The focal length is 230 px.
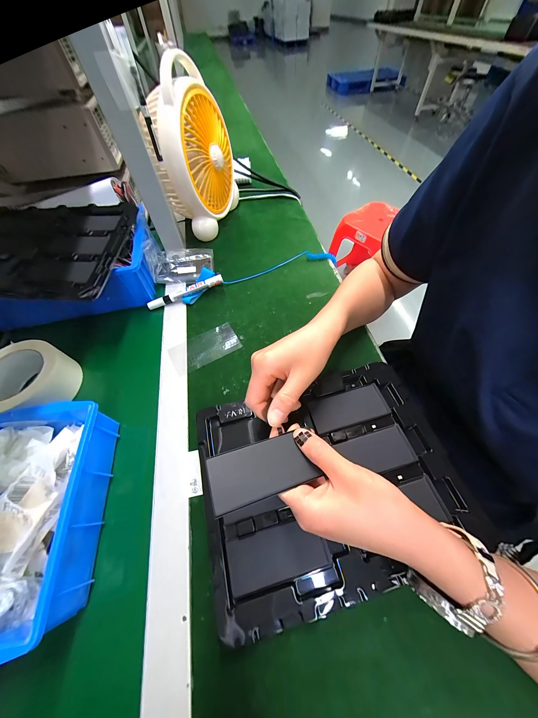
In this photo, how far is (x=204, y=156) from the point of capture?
0.44 metres

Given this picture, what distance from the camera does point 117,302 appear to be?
1.325 ft

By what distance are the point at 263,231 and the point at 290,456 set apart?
19.76 inches

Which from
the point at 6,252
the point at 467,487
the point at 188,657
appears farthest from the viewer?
the point at 6,252

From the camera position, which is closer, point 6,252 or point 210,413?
point 210,413

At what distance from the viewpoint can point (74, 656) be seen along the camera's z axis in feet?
1.14

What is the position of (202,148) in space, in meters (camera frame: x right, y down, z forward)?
(-0.125, -0.394, 0.431)

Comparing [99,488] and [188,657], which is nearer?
[188,657]

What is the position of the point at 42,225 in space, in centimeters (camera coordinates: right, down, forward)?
(-39.4, -23.3, 40.2)

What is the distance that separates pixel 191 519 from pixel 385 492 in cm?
21.0

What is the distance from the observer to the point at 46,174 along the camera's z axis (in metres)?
0.44

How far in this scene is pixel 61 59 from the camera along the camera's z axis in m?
0.34

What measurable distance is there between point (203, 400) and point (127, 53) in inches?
17.95

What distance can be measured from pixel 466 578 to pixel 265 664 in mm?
186

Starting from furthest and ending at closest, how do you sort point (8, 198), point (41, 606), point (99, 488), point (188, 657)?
point (8, 198) → point (99, 488) → point (188, 657) → point (41, 606)

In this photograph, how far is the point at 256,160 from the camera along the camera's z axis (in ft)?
2.40

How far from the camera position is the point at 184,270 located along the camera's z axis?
46.3cm

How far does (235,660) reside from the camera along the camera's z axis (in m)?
0.20

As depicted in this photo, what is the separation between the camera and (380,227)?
3.418ft

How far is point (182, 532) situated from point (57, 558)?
104mm

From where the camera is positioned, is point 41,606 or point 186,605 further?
point 186,605

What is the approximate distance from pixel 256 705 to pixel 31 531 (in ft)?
0.79

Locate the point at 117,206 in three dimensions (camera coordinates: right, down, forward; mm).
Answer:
(-269, -271, 409)
